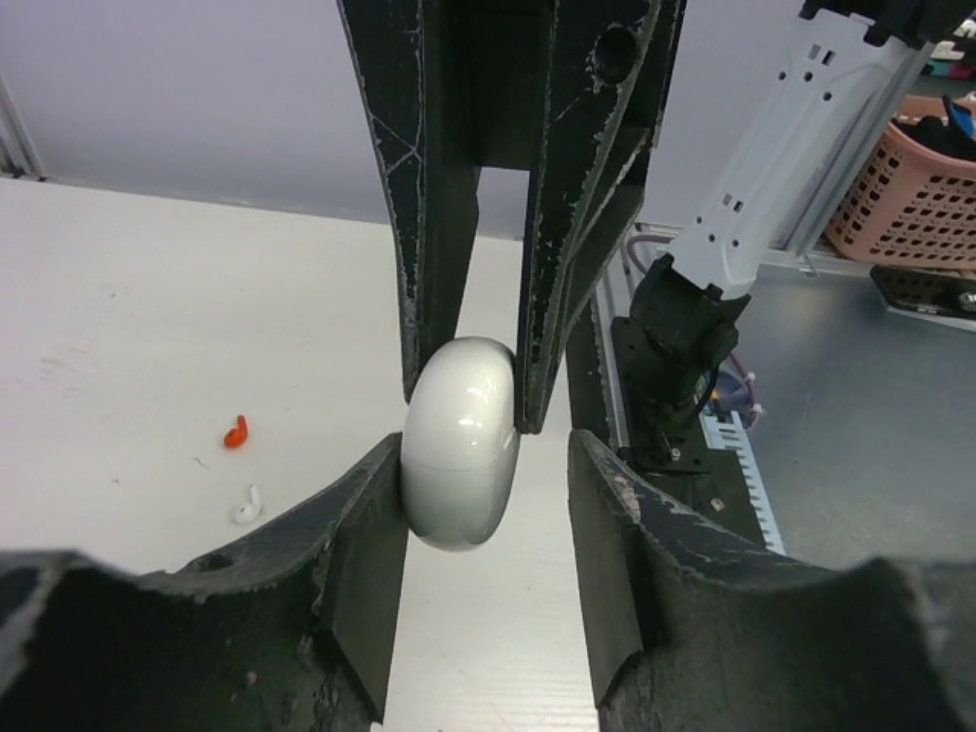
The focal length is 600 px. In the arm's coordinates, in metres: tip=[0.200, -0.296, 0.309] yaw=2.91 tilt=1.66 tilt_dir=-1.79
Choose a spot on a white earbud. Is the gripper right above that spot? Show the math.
White earbud: at (246, 514)
Spot straight below the gripper: (487, 441)
Offset right in the picture ≈ -0.152 m
Offset up in the picture ≈ 0.140 m (measured parallel to the ground, though from here the point appears below the landing spot)
Picture right, in the arm's axes = (cos(yaw), sin(yaw)) = (cos(2.91), sin(2.91)) = (-0.973, 0.230)
Picture up, in the arm's axes = (-sin(yaw), cos(yaw)) = (-0.230, -0.973)
Move = offset right * picture right + offset up * picture up = -0.152 * (-0.973, 0.230) + 0.140 * (-0.230, -0.973) = (0.116, -0.171) m
Target = tip + move = (0.200, -0.296) + (0.116, -0.171) = (0.316, -0.467) m
Distance to move = sqrt(0.116^2 + (-0.171)^2) = 0.207 m
Lined up (within 0.02 m)? 0.207 >= 0.02, so no
